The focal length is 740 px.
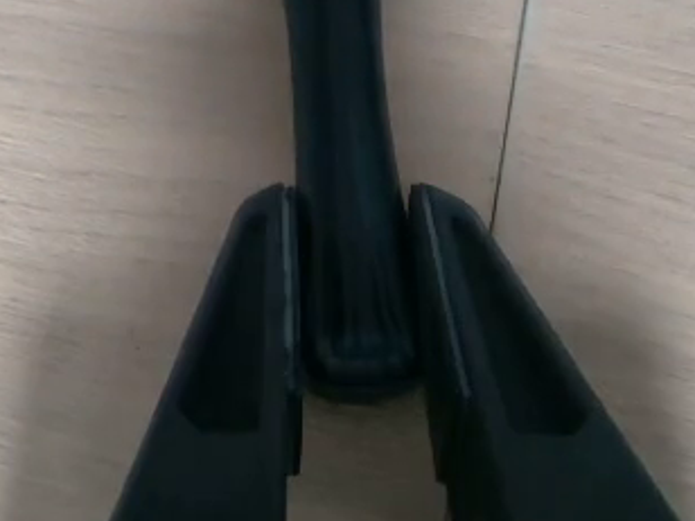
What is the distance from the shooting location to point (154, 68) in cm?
14.6

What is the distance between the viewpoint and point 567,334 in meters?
0.132

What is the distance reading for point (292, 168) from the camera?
13.9 centimetres

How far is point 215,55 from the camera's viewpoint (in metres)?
0.148

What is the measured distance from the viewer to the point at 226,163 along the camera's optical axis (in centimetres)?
13.9

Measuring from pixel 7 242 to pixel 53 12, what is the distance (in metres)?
0.052

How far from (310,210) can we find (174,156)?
33 millimetres

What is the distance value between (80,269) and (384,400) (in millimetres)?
59

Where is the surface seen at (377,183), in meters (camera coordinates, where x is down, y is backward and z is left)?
(-0.013, -0.125, -0.005)

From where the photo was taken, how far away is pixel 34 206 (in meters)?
0.134

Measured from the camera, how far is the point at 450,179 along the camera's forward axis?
0.141 m

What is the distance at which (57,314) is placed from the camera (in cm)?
12.7

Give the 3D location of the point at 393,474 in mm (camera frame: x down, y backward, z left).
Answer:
(34, -122, -7)

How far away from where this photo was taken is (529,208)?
14.1cm

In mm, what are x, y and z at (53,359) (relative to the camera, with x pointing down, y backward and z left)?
(17, -124, 50)

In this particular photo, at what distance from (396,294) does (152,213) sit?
49 millimetres

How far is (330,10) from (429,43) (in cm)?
2.8

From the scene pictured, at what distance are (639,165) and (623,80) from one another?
0.020 metres

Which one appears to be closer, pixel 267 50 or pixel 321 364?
pixel 321 364

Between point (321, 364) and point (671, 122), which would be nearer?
point (321, 364)
